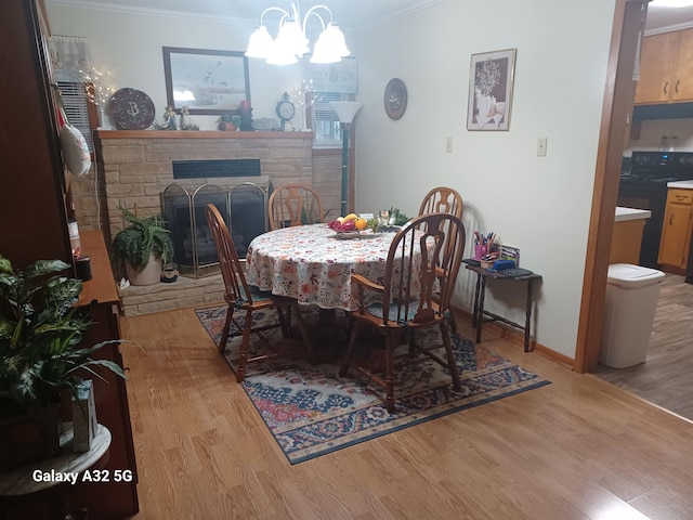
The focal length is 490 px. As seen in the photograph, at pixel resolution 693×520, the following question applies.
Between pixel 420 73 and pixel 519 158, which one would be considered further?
pixel 420 73

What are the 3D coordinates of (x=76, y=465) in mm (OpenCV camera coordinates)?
(-698, 530, 1273)

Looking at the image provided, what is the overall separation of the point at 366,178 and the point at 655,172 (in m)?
2.95

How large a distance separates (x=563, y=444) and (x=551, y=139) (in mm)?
1665

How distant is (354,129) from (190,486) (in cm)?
380

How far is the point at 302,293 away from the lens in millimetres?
2521

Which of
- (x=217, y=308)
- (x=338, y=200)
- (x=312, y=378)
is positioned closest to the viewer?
(x=312, y=378)

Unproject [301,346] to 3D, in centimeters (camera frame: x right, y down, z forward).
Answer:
(-28, 54, 309)

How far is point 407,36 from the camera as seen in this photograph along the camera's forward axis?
13.0ft

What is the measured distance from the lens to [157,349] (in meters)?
3.10

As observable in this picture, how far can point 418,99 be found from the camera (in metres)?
3.94

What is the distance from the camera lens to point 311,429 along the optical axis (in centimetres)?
223

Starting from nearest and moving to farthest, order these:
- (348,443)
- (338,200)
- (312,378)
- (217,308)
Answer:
1. (348,443)
2. (312,378)
3. (217,308)
4. (338,200)

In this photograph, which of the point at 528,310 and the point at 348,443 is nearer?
the point at 348,443

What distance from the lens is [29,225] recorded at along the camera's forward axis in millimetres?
1469

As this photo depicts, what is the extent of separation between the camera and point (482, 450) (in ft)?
6.85

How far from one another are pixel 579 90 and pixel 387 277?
151 centimetres

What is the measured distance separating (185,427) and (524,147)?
8.03ft

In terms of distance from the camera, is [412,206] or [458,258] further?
[412,206]

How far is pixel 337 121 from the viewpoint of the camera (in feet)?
16.1

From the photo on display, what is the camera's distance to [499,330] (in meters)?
3.31

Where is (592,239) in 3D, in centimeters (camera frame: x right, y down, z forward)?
(132, -11, 264)

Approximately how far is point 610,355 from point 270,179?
9.80 ft
